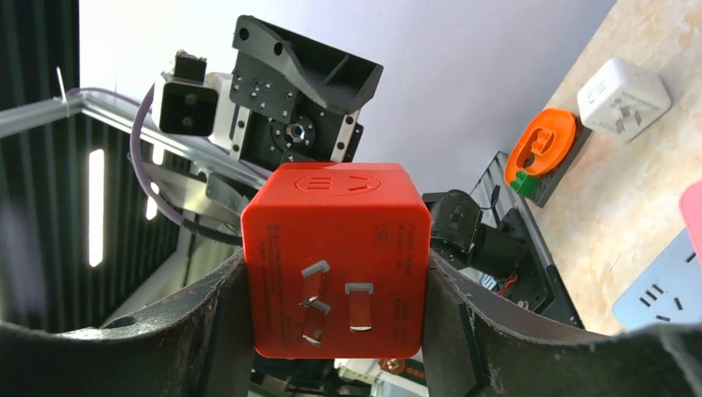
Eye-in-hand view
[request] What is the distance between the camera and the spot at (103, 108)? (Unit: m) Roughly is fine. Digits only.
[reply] 0.79
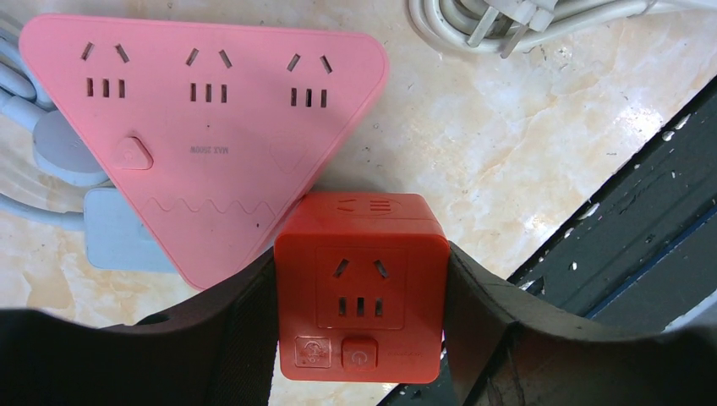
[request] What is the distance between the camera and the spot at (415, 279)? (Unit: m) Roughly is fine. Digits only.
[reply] 0.12
